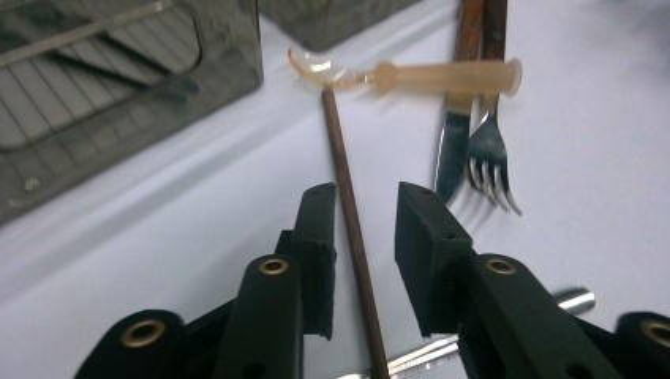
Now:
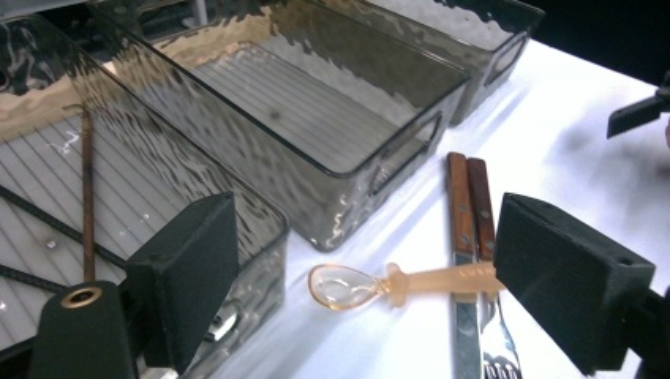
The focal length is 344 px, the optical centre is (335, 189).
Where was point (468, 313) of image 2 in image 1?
[459, 115]
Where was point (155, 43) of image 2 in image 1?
out of view
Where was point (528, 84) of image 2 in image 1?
out of view
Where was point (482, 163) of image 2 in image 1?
out of view
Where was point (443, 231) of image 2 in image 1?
[446, 50]
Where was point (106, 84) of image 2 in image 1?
out of view
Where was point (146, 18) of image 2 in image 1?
out of view
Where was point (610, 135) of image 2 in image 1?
out of view
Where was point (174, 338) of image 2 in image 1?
on the gripper
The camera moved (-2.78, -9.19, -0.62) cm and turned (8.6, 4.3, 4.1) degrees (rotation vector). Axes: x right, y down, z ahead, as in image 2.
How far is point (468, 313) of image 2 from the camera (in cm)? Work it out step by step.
Match in image 1: (459, 115)
Lens distortion: small
Without the rotation = (459, 115) rotated by (-8.6, -4.3, -4.1) degrees = (425, 161)
Shift in y = 161 - 313 = -152 px
Pixels from centre = 161 - 189 = -28 px
Depth = (focal length · move down - pixels from centre · move ahead) / shift = (344 · (-9.19) - (-28) · (-0.62)) / (-152) = (-3161.36 - 17.36) / (-152) = -3178.72 / (-152) = 20.9 cm
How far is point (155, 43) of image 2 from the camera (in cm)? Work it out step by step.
Match in image 1: out of view, so can't triangulate
Estimated depth ≈ 31.7 cm
